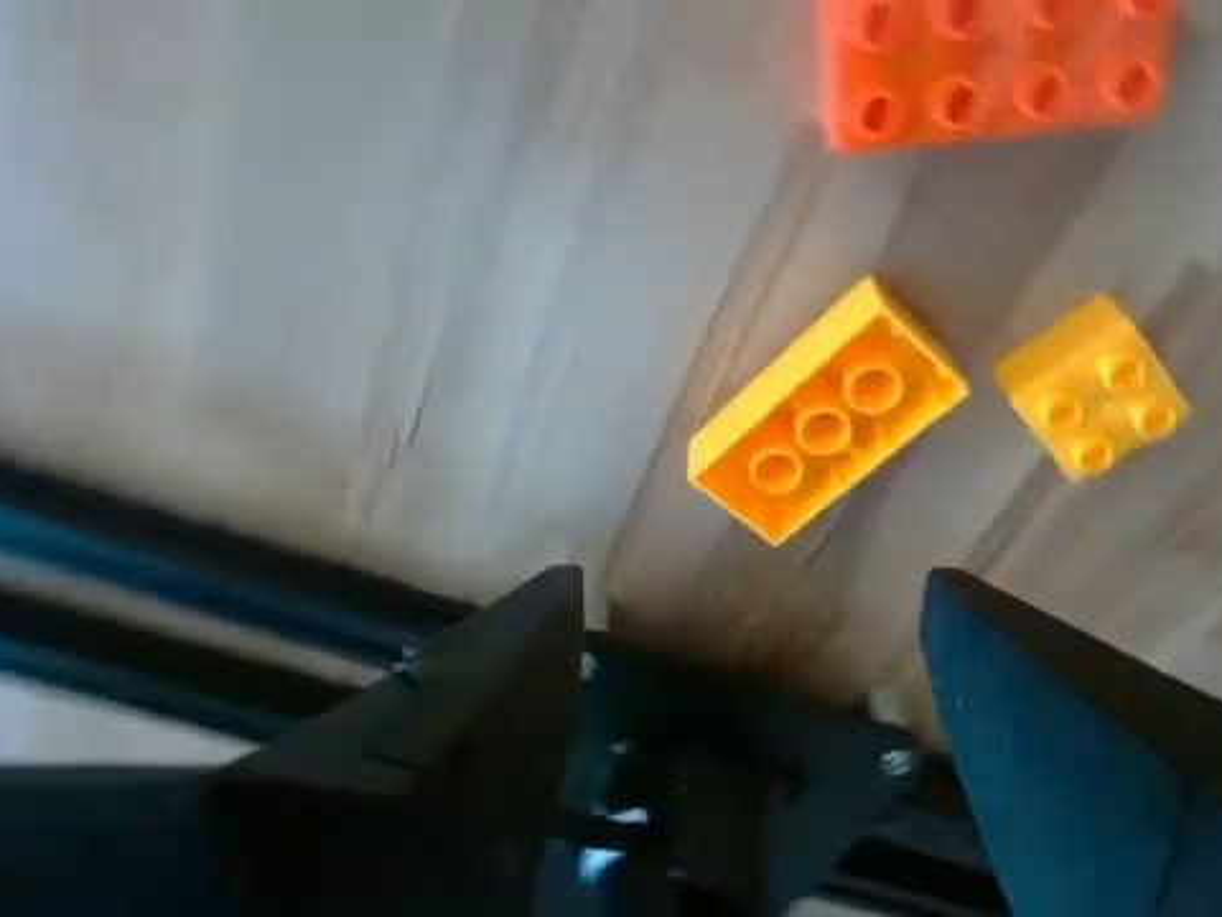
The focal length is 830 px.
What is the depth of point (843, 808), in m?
0.276
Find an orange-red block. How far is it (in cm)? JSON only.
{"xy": [950, 72], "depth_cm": 15.4}
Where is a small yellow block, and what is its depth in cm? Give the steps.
Pixel: (1085, 383)
Endpoints: (1050, 330), (1132, 450)
Size in the image = √((1132 − 1050)² + (450 − 330)²) = 145 px
Real size ≈ 3.5 cm
Distance from the camera = focal length × real size / size in the image = 830 × 3.5 / 145 = 20.0 cm
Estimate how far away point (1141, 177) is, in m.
0.180
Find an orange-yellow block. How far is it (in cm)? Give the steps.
Pixel: (854, 390)
Endpoints: (727, 508), (922, 330)
Size in the image = √((922 − 727)² + (508 − 330)²) = 264 px
Real size ≈ 6.3 cm
Distance from the camera = focal length × real size / size in the image = 830 × 6.3 / 264 = 19.8 cm
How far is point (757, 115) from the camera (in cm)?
17.5
